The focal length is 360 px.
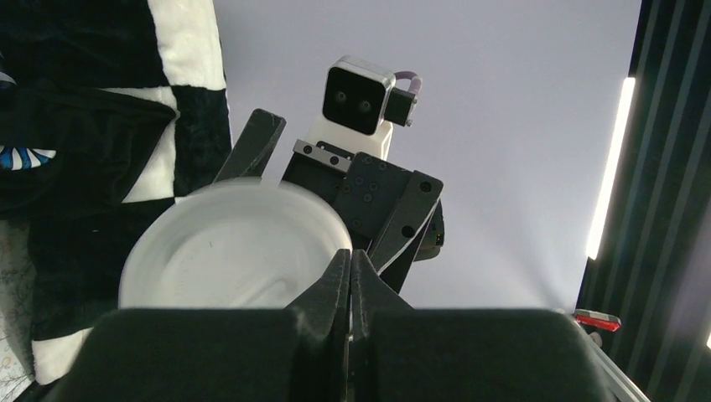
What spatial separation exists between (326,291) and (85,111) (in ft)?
1.299

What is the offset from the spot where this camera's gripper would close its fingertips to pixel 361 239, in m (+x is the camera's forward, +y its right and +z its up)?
(0.082, 0.005, -0.003)

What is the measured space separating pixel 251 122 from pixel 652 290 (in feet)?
8.771

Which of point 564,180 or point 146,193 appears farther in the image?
point 564,180

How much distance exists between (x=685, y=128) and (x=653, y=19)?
26.81 inches

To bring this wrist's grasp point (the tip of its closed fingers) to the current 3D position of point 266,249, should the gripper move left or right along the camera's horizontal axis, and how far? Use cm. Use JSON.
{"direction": "left", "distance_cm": 4.0}

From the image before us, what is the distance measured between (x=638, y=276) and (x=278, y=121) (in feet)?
8.926

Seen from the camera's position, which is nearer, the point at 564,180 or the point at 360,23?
the point at 360,23

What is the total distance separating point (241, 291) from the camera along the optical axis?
162 millimetres

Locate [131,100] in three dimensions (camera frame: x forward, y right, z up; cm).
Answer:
(39.1, -24.8, 11.5)

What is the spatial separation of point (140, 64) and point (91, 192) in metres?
0.150

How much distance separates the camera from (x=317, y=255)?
0.560 feet

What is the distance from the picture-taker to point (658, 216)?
2.033m

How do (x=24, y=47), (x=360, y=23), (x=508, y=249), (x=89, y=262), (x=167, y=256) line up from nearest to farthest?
1. (x=167, y=256)
2. (x=24, y=47)
3. (x=89, y=262)
4. (x=360, y=23)
5. (x=508, y=249)

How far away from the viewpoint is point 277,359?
0.033 metres

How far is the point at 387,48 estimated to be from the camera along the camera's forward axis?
0.668 m

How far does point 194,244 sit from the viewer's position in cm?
16.7

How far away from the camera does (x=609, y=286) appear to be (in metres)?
2.456

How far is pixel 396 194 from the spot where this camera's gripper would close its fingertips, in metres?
0.088

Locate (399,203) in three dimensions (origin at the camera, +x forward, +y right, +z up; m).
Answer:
(0.213, 0.025, 0.001)

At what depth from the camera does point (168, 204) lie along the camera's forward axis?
45.0cm

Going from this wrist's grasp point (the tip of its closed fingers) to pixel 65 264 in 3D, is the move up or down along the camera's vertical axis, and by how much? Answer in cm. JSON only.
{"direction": "down", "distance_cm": 4.7}

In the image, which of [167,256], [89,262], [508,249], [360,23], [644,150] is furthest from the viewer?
[644,150]

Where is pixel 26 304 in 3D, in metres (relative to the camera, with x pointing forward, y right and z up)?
(0.416, -0.386, -0.116)

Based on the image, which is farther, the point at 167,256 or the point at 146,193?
the point at 146,193

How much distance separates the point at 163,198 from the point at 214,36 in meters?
0.238

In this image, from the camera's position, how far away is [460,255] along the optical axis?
0.815m
